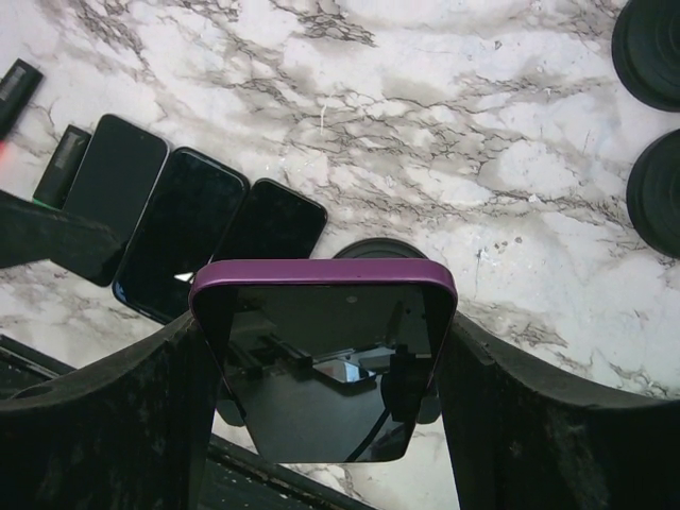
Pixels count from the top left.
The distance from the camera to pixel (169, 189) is 0.361 m.
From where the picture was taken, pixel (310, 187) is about 0.365 m away.
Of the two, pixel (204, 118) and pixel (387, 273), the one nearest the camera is pixel (387, 273).
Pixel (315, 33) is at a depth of 0.358 m.
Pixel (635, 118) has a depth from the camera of 0.347 m.
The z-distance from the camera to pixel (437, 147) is 0.357 m.
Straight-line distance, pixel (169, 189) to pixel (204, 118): 0.070 m.
